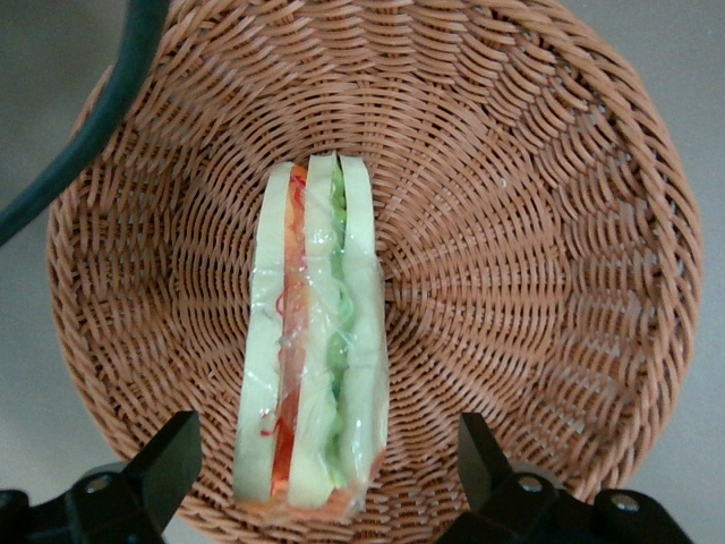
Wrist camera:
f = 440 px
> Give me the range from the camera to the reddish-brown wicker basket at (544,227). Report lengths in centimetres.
21.8 centimetres
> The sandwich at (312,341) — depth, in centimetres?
15.2 centimetres
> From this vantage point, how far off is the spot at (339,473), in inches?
5.3 inches
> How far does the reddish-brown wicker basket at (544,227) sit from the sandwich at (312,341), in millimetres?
135 millimetres
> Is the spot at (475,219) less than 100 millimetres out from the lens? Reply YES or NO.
NO
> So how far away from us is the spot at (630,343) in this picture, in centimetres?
19.1 centimetres
